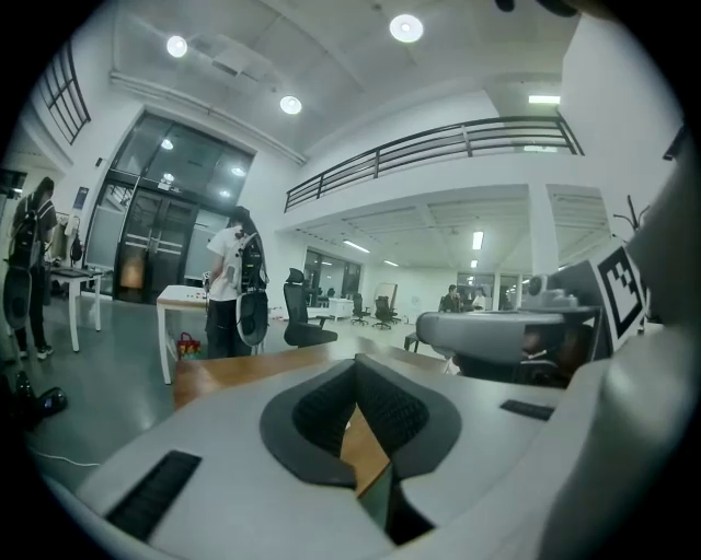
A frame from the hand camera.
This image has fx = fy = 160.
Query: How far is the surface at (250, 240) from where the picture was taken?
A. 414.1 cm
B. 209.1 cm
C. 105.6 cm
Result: C.
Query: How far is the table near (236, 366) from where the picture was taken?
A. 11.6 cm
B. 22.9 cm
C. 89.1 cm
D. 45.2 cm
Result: D.
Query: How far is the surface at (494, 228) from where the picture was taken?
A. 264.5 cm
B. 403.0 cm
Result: A.
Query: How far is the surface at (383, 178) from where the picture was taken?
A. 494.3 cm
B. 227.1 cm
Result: B.
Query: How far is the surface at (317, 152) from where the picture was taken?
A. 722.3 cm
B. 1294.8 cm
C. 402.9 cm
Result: C.
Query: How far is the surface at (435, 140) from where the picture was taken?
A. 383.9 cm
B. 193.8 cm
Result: B.
